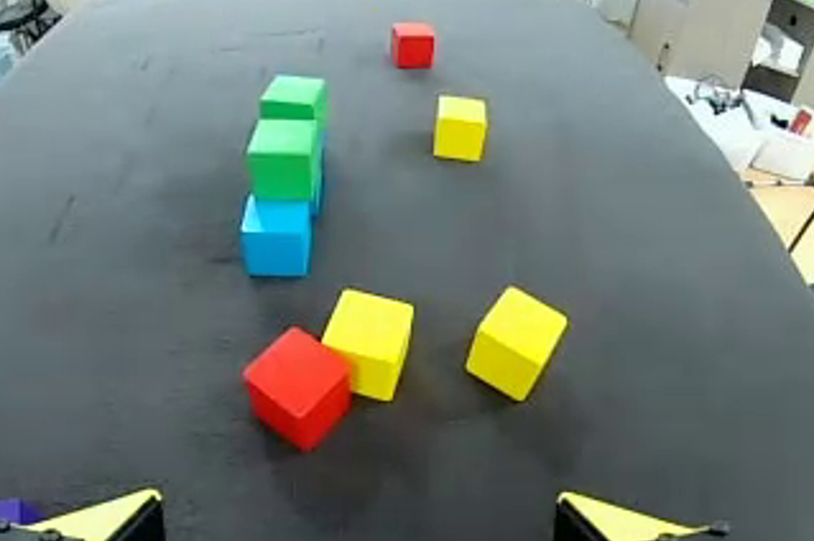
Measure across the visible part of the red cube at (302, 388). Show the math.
Real span: about 4.0 cm
Opposite edges: (264, 350), (336, 423)
Span in the image = sqrt((336 - 264)^2 + (423 - 350)^2) = 103 px
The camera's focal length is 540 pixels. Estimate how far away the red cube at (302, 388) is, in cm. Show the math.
Distance from the camera = focal length * real span / span in the image = 540 * 4.0 / 103 = 21.0 cm
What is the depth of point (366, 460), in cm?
20.7
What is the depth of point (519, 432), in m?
0.21
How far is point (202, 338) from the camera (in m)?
0.24
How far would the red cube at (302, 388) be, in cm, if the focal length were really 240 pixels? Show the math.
Distance from the camera = focal length * real span / span in the image = 240 * 4.0 / 103 = 9.3 cm
